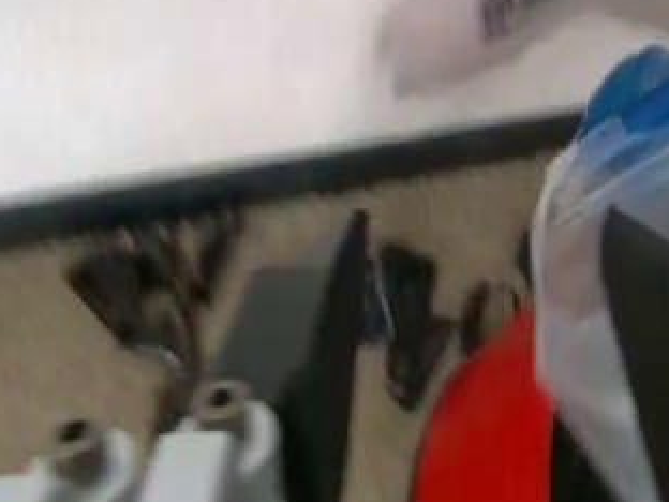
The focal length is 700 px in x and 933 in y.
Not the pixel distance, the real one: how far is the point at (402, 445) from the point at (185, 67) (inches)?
10.7 inches
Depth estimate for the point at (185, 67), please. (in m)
0.426 meters
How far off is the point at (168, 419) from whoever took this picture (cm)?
53.9 centimeters
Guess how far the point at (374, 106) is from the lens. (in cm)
51.0 centimeters
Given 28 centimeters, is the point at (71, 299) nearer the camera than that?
No
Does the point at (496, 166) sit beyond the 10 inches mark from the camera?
Yes
